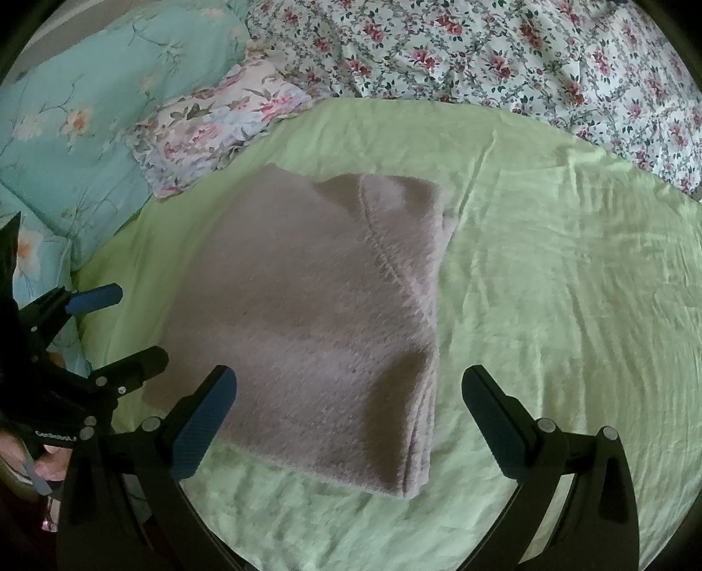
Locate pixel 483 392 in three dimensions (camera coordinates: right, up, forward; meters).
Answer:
(0.049, -0.037, 0.084)

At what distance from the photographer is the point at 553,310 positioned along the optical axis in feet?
0.64

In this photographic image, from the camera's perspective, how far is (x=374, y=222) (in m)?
0.21

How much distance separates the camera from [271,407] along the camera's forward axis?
6.02 inches

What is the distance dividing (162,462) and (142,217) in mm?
573

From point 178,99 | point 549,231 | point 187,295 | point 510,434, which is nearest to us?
point 510,434

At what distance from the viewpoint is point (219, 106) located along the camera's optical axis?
0.43 metres

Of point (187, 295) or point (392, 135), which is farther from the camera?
point (392, 135)

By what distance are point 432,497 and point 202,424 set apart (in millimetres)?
154

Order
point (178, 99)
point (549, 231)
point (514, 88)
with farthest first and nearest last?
point (178, 99) → point (514, 88) → point (549, 231)

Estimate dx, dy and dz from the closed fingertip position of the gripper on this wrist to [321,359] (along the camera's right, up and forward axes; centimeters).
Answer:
(-1.8, -0.6, 3.3)

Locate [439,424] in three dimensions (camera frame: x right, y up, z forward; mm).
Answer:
(63, -93, 162)

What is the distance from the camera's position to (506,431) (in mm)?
65

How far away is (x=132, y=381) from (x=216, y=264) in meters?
0.12

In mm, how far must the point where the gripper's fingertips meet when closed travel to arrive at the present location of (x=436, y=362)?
55

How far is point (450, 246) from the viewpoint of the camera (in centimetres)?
25.1

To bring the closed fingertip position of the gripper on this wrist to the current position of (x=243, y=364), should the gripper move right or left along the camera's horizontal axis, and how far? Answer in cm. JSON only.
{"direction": "left", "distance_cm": 7.2}

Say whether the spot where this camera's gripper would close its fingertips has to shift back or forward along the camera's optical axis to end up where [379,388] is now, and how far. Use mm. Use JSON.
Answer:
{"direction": "forward", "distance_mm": 22}

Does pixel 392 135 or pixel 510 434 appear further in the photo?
pixel 392 135

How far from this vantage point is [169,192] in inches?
18.31

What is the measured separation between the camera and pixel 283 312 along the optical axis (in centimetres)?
17.9

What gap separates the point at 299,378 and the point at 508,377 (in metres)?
0.15

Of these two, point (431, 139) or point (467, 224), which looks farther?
point (431, 139)

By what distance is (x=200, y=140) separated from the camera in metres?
0.44

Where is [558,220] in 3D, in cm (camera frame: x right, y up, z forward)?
(25.5, 8.5, 24.4)

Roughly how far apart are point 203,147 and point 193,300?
43.4 cm

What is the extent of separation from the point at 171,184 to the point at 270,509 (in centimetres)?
60.7
